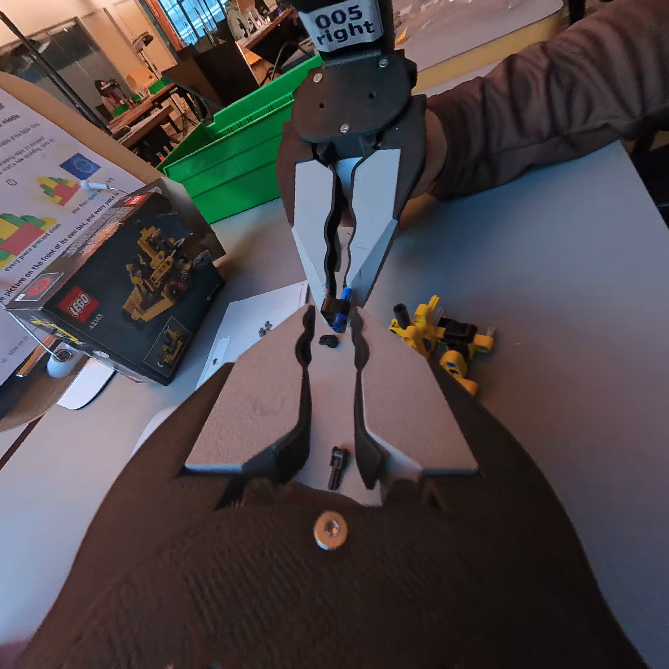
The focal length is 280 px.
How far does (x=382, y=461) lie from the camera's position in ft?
0.23

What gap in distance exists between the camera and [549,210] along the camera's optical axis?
220mm

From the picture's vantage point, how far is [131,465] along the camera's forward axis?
0.209 feet

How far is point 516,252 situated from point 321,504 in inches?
8.58

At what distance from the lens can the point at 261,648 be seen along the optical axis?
0.04m

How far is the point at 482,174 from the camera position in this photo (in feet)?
0.84

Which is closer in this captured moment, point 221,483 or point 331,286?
point 221,483

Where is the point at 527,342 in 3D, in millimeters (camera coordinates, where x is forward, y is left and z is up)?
(169, -117, -5)

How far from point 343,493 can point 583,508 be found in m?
0.11

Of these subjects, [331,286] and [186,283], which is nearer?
[331,286]

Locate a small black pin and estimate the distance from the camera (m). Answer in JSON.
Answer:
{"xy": [337, 467], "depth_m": 0.166}

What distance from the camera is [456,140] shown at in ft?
0.78

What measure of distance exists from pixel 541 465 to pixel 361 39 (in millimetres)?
245

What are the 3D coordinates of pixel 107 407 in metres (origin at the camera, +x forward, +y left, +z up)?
(0.301, 0.244, -0.078)

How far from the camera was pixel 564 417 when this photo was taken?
14.1 cm

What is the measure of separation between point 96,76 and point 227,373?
23.558 ft

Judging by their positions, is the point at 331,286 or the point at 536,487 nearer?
the point at 536,487

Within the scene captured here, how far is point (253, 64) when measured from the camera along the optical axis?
9.819ft
